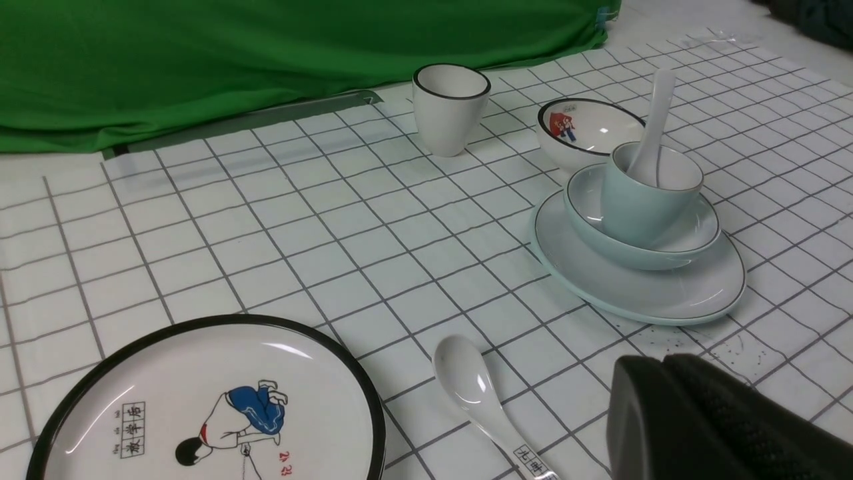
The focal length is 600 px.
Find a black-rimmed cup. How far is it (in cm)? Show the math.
Location: (460, 81)
Edge pixels: (451, 64), (451, 156)
Apparent span = 156 − 64 = 92 px
Physical span ≈ 9.9 cm
Distance from the camera = focal length × physical span / apparent span = 600 × 9.9 / 92 = 64.6 cm
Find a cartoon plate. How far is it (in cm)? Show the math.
Location: (232, 399)
Edge pixels: (65, 397), (378, 397)
Apparent span = 378 − 65 = 313 px
Physical span ≈ 17.9 cm
Distance from the camera = focal length × physical span / apparent span = 600 × 17.9 / 313 = 34.3 cm
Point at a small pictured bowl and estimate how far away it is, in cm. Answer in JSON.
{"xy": [584, 125], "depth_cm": 65.0}
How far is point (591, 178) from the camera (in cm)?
55.5
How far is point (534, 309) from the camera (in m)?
0.469
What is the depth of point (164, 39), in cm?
57.3
